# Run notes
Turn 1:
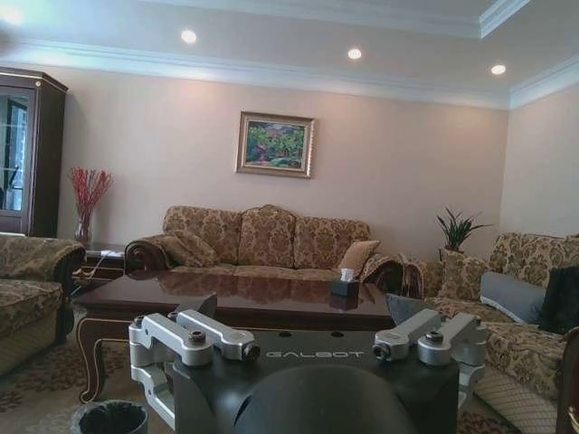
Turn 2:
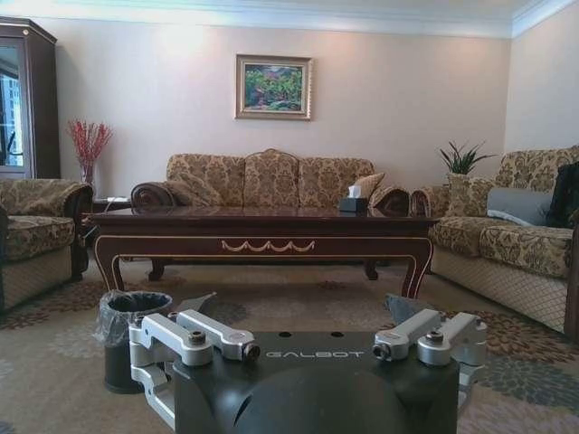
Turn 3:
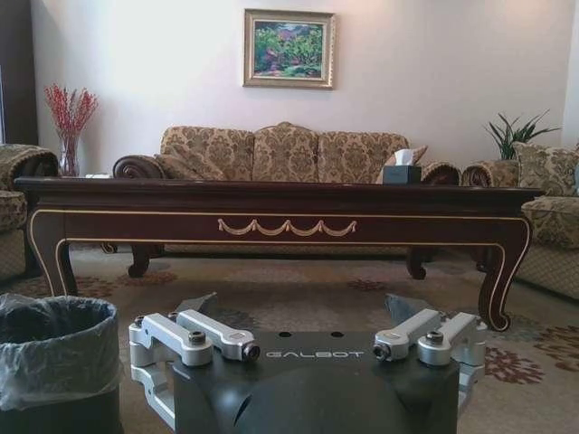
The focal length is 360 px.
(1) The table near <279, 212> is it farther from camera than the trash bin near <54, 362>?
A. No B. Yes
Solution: B
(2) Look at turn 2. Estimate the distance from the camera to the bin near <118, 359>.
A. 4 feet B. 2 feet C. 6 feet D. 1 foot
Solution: A
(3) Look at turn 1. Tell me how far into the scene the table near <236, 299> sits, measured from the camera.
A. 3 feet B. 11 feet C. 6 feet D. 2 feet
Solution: C
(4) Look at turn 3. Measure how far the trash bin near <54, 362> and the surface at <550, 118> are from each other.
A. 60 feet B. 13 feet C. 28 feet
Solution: B
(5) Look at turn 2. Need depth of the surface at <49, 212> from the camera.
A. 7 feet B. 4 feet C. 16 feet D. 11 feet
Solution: A
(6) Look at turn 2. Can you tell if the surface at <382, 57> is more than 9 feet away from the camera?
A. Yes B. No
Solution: A
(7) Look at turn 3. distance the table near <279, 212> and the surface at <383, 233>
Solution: 1 foot
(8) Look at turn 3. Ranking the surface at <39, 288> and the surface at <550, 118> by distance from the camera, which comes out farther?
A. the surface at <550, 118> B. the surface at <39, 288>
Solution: A
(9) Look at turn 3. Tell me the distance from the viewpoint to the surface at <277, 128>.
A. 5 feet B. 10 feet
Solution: B
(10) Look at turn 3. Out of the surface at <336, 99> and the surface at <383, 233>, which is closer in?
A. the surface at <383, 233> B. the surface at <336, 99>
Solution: A
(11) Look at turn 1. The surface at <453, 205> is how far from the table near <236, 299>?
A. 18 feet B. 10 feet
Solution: B
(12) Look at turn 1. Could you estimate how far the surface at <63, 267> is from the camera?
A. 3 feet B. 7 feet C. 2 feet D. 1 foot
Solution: B
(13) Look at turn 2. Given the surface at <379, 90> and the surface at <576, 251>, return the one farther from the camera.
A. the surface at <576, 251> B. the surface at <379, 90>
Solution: B
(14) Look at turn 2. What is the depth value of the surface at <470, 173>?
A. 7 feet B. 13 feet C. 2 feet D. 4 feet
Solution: B
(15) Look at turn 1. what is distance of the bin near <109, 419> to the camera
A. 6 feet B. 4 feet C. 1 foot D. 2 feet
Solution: B
